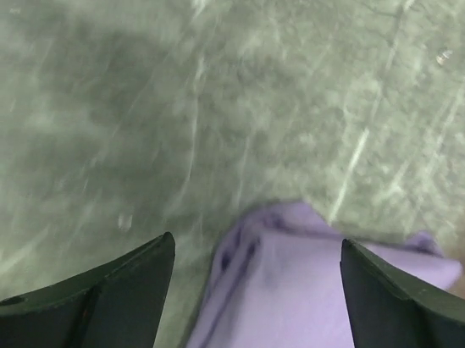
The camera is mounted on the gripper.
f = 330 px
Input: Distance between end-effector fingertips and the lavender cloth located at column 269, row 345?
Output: Distance is 0.128 metres.
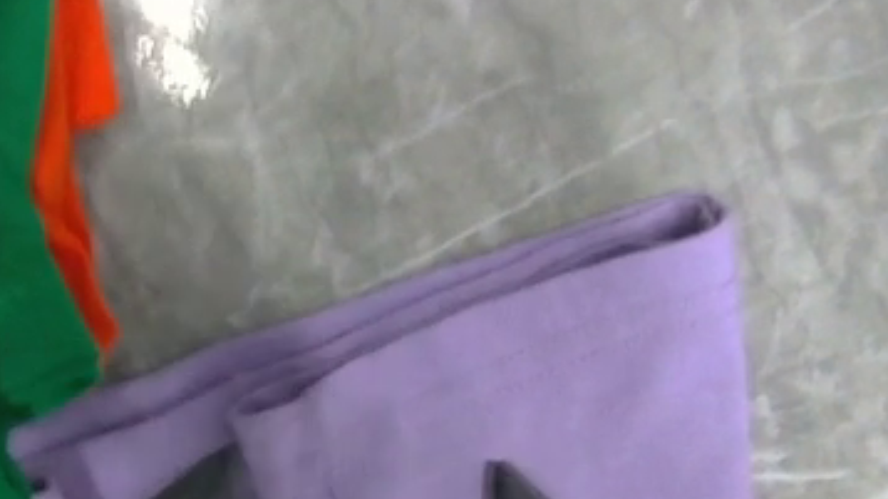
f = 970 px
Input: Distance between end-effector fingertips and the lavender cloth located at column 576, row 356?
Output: Distance is 0.080 metres.
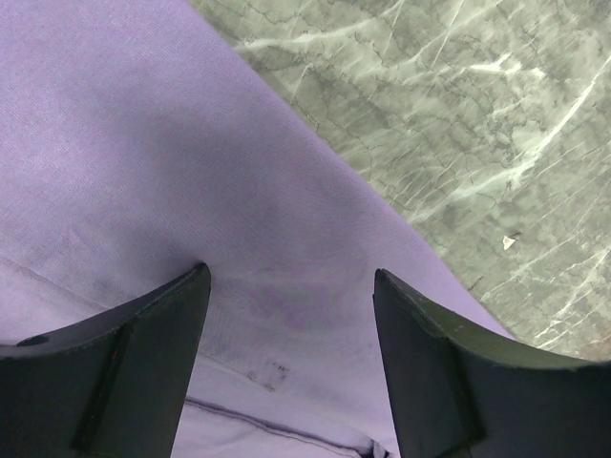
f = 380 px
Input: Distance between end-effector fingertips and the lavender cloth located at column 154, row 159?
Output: Distance is 0.066 metres.
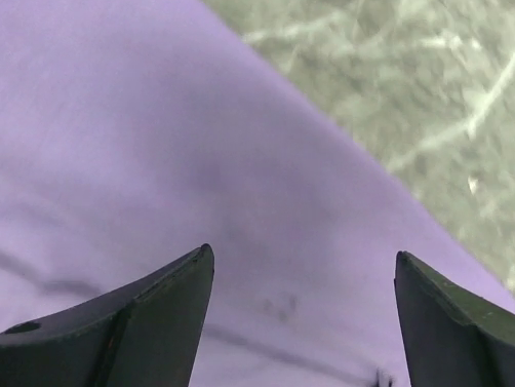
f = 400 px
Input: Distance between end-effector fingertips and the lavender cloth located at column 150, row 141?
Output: Distance is 0.087 metres.
